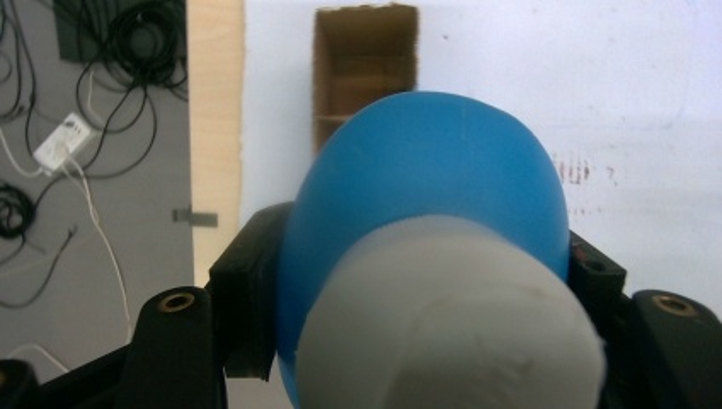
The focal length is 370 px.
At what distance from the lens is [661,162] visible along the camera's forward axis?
503mm

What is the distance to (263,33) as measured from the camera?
20.18 inches

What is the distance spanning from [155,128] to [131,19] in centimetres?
34.3

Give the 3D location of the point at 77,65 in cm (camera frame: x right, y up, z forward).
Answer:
(-92.5, 45.4, 119.4)

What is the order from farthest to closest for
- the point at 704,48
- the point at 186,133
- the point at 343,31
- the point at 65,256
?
1. the point at 65,256
2. the point at 186,133
3. the point at 704,48
4. the point at 343,31

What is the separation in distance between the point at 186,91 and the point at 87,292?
79.9 cm

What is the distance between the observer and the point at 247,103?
20.74 inches

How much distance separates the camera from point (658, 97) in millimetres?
492

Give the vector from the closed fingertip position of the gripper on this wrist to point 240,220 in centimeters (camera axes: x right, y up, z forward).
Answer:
(-19.3, -1.6, 44.8)

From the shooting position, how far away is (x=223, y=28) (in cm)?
52.4

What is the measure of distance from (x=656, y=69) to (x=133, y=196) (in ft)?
4.599

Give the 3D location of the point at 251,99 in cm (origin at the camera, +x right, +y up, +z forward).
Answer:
(-15.7, 15.0, 52.6)

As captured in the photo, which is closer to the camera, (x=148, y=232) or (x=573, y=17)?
(x=573, y=17)

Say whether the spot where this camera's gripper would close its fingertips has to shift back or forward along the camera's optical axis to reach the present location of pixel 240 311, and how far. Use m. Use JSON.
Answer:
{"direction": "back", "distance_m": 0.041}

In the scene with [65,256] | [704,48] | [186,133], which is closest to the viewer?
[704,48]

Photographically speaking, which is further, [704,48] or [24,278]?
[24,278]

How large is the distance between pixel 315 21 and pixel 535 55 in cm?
31.6

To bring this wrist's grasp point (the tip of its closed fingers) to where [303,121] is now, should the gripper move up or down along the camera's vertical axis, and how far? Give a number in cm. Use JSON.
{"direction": "up", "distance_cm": 12.5}

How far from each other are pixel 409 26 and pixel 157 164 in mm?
1125

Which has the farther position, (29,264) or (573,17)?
(29,264)

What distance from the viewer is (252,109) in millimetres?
527

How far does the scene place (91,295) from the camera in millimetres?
1303

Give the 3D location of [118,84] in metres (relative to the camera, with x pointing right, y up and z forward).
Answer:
(-0.793, 0.393, 1.196)

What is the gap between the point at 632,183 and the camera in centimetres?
50.8

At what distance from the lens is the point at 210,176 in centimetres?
55.5

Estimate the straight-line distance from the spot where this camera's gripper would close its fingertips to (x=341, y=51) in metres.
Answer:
0.416

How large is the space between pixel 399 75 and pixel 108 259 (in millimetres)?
1274
